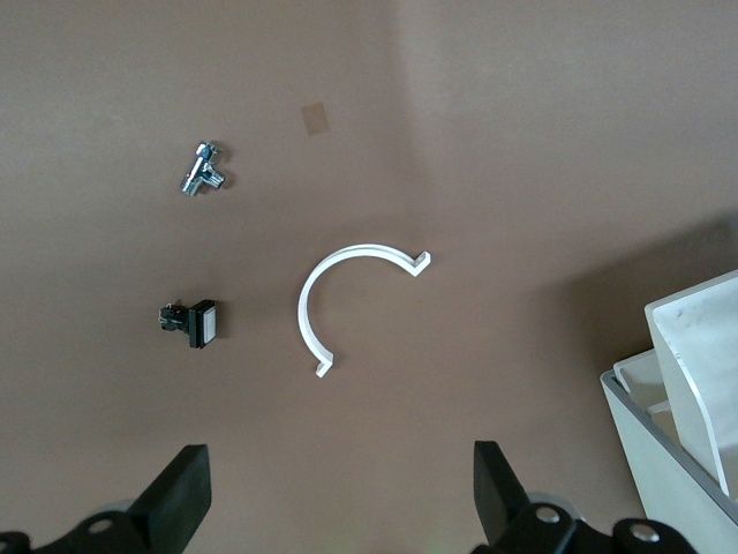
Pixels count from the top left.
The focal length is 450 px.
Measure the straight-line distance from pixel <27, 82> to pixel <367, 462>. Give it in centimeters.

58.7 centimetres

Could you estimate how far pixel <565, 137> is from the camera? Give it in centimeters.

47.5 centimetres

What depth does the camera see pixel <367, 462> at? Give it in centimeters.

60.8 centimetres

How far into the scene is pixel <27, 82>, counting from the camera? Give it in centimeters.

45.3 centimetres

